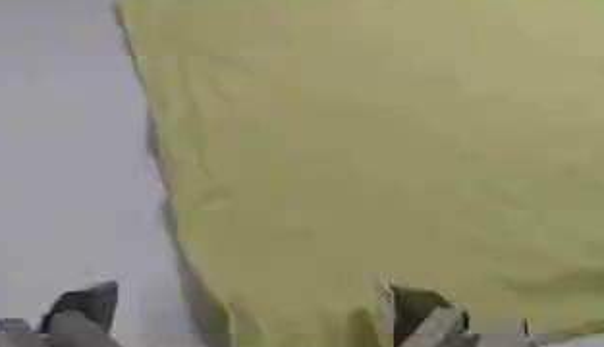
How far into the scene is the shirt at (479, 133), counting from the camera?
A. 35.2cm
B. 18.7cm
A

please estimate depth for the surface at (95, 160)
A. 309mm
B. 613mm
A

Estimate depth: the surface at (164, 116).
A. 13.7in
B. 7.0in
A

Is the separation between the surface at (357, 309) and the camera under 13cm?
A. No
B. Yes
A

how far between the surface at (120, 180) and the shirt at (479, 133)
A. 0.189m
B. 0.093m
A

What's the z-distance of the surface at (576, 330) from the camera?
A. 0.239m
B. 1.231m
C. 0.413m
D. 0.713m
A

